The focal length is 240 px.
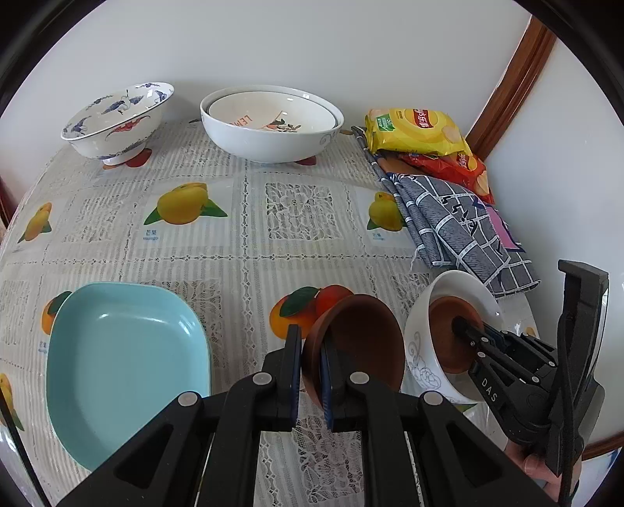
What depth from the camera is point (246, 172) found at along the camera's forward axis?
274 millimetres

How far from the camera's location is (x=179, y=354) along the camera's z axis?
0.147 meters

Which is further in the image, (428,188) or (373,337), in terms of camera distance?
(428,188)

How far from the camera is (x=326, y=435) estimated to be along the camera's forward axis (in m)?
0.155

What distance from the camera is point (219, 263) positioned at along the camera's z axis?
207 mm

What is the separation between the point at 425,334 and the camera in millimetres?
155

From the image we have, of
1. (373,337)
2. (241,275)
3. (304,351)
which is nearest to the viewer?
(304,351)

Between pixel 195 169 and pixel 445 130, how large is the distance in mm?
390

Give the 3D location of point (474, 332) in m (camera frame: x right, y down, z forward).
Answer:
(0.145, 0.053, 0.167)

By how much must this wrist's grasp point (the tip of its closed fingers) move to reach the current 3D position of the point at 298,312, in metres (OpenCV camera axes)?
(-0.008, 0.000, 0.073)

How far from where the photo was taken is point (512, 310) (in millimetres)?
281

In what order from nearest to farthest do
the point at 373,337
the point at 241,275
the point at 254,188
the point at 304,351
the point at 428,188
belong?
the point at 304,351
the point at 373,337
the point at 241,275
the point at 254,188
the point at 428,188

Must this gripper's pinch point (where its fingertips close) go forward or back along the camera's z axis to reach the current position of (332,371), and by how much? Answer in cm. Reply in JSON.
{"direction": "back", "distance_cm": 5.2}

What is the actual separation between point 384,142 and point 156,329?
38.8 centimetres

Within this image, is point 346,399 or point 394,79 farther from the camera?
point 394,79

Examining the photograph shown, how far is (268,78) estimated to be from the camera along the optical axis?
0.313 metres

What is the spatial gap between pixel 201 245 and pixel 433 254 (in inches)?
9.87

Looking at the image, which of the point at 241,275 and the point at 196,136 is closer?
the point at 241,275

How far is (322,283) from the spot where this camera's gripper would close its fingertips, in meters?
0.097

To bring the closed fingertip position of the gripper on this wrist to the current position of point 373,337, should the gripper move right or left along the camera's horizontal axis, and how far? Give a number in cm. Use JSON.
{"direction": "right", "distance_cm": 3.8}

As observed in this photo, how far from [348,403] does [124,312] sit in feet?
0.568

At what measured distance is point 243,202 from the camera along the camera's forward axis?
248 mm

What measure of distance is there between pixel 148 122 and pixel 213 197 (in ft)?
0.487

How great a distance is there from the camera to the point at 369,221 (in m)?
0.285

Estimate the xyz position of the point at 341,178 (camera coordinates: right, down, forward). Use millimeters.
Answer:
(47, -129, 315)

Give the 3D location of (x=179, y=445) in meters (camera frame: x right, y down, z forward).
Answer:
(-0.032, 0.044, 0.042)

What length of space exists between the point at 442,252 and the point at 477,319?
9.8cm
